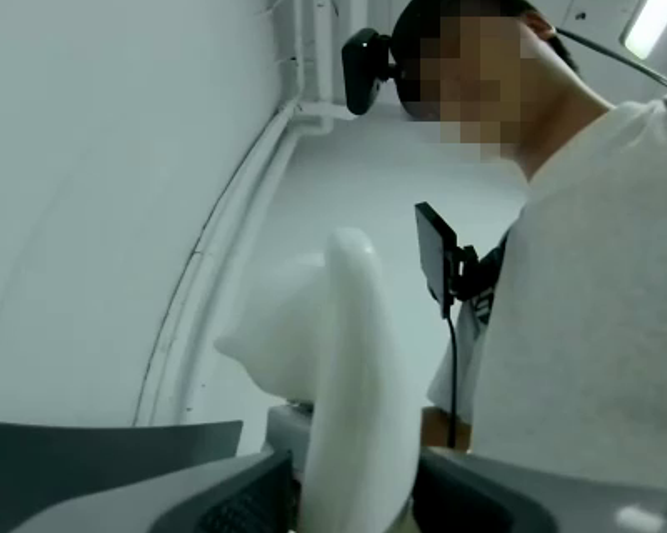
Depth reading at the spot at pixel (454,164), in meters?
Maybe 1.681 m.
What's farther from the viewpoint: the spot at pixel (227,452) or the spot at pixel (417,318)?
the spot at pixel (417,318)
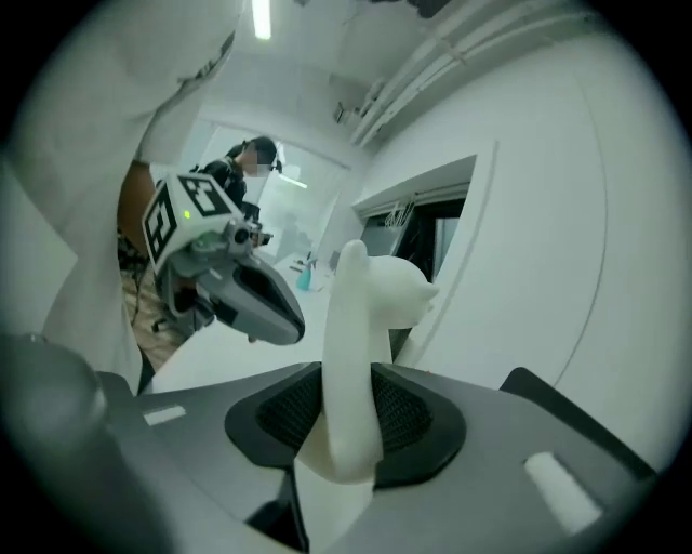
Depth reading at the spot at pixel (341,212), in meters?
Maybe 2.427 m.
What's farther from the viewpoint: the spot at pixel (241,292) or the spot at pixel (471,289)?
the spot at pixel (471,289)
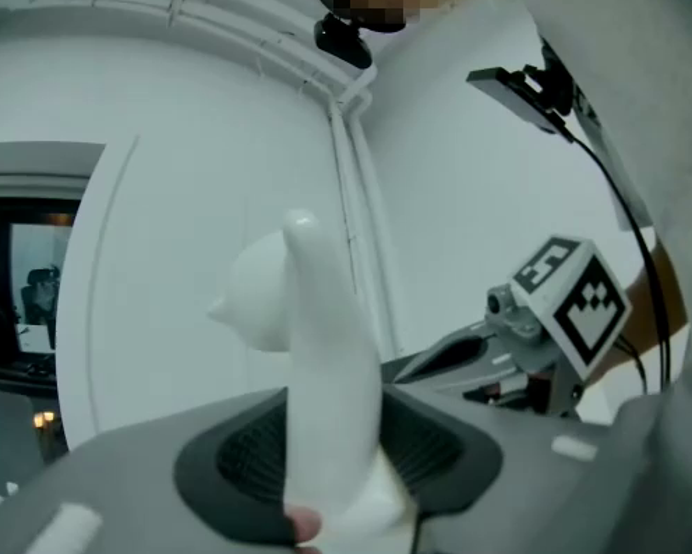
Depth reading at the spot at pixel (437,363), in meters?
Maybe 0.193 m.
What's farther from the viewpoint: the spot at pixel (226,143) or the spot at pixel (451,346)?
the spot at pixel (226,143)
